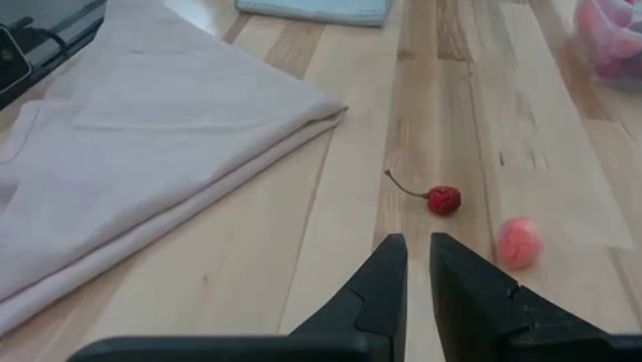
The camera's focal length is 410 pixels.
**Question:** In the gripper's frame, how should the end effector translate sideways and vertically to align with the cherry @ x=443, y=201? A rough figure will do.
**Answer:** right by 3 cm, down by 6 cm

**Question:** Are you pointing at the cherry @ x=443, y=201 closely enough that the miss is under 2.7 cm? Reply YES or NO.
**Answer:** NO

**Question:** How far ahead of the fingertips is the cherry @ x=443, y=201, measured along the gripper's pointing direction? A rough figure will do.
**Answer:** approx. 16 cm

